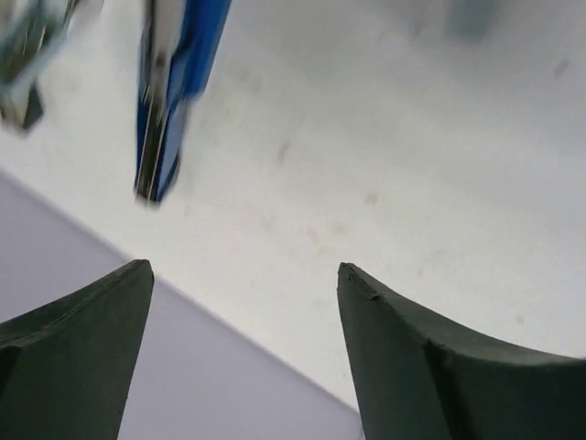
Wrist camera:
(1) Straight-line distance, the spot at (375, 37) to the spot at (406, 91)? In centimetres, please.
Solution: 2.8 centimetres
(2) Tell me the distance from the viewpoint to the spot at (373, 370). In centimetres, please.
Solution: 10.8 centimetres
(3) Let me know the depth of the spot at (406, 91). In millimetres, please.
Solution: 181 millimetres
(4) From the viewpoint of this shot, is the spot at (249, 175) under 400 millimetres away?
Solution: yes
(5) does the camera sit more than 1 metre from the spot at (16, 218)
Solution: no
